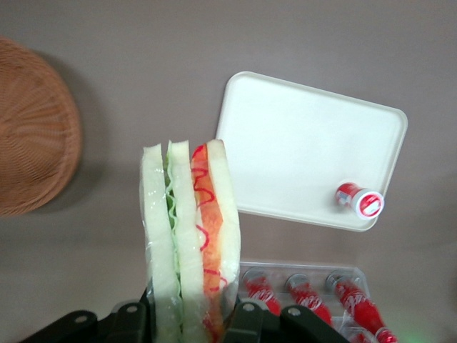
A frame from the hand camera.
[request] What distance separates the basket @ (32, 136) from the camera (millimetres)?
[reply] Its depth is about 484 mm.
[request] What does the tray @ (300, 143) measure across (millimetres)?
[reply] Approximately 268 mm.
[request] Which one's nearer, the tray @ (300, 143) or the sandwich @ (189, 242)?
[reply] Looks like the sandwich.
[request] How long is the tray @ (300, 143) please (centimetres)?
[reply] It measures roughly 37.9 cm.
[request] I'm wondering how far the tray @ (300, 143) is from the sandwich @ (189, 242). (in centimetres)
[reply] Close to 46.8 cm.
